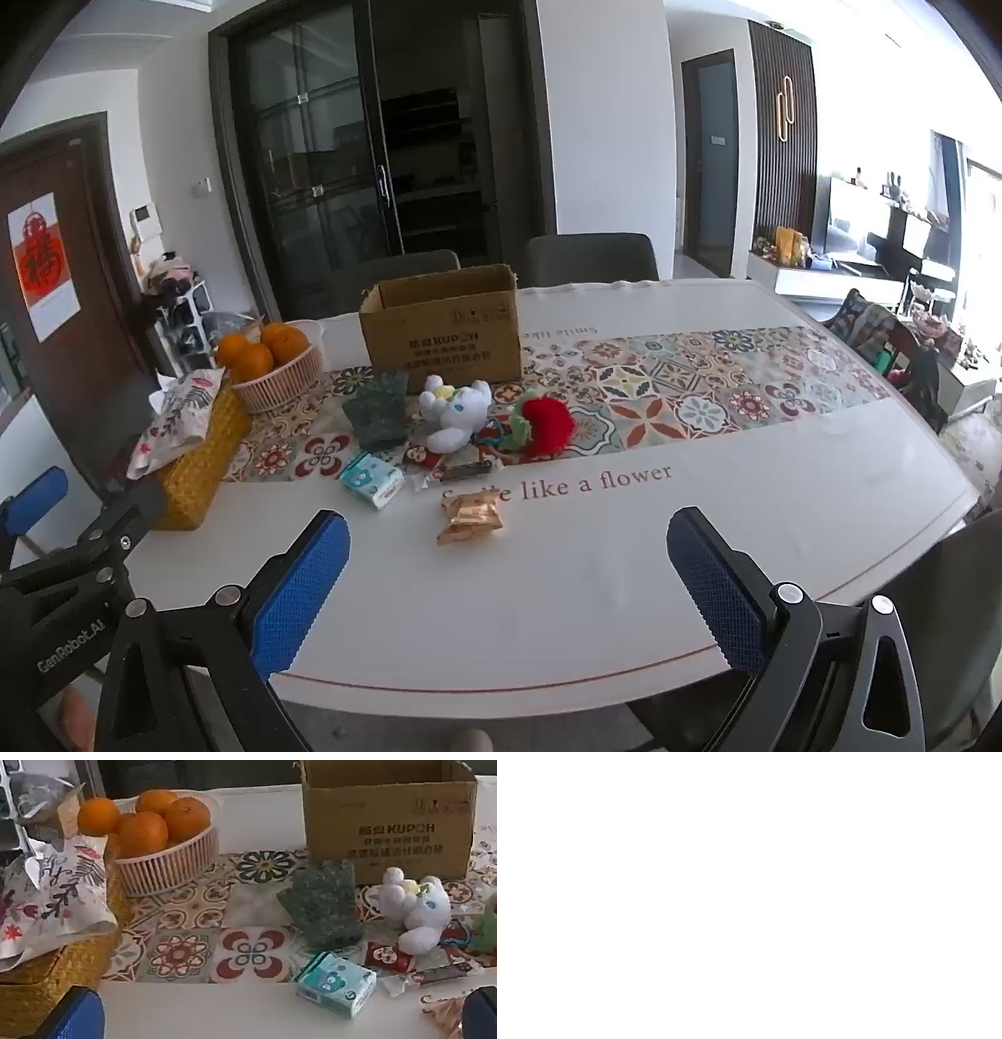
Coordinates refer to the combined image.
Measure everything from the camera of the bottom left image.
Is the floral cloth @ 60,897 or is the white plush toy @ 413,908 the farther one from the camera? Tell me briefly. The white plush toy is deeper.
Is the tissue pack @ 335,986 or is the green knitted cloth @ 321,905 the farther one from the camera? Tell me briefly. The green knitted cloth is deeper.
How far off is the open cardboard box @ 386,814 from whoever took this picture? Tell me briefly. It's about 21.2in away.
